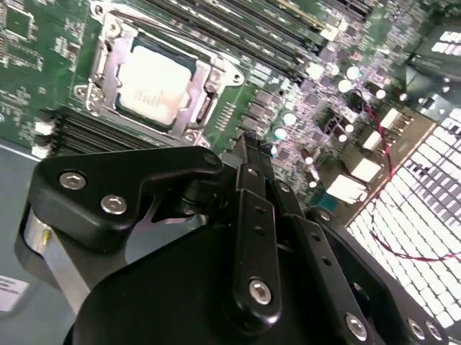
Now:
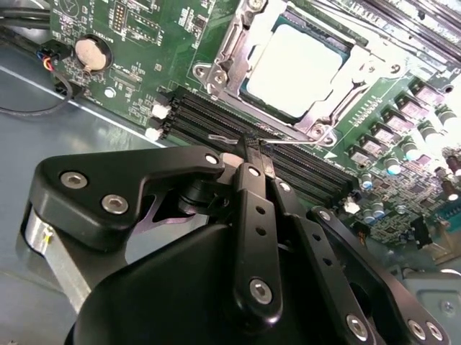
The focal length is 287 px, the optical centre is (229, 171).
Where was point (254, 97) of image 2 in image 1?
[129, 110]
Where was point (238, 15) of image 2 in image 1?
[101, 40]
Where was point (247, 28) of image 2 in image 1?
[111, 50]
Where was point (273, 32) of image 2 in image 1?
[132, 53]
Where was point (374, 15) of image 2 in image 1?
[209, 38]
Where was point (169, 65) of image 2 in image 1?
[52, 87]
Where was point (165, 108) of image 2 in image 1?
[48, 124]
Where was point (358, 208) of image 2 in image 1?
hidden
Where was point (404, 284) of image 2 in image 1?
hidden
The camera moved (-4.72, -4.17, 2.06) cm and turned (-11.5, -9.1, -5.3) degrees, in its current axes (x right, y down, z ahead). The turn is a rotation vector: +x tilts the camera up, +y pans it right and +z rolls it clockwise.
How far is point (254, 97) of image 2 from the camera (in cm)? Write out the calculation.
Match in image 1: (129, 110)
Lens distortion: small
Without the rotation = (129, 110) rotated by (11.5, 9.1, 5.3) degrees = (182, 43)
Parallax in x = 182 - 254 = -72 px
Pixels from centre = 182 - 229 = -47 px
Depth = (focal length · move right - pixels from centre · move ahead) / parallax = (287 · (-4.72) - (-47) · 2.06) / (-72) = (-1354.64 - (-96.82)) / (-72) = -1257.82 / (-72) = 17.5 cm
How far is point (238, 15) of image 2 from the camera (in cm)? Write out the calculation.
Match in image 1: (101, 40)
Lens distortion: small
Without the rotation = (101, 40) rotated by (11.5, 9.1, 5.3) degrees = (156, -38)
Parallax in x = 156 - 238 = -82 px
Pixels from centre = 156 - 229 = -73 px
Depth = (focal length · move right - pixels from centre · move ahead) / parallax = (287 · (-4.72) - (-73) · 2.06) / (-82) = (-1354.64 - (-150.38)) / (-82) = -1204.26 / (-82) = 14.7 cm
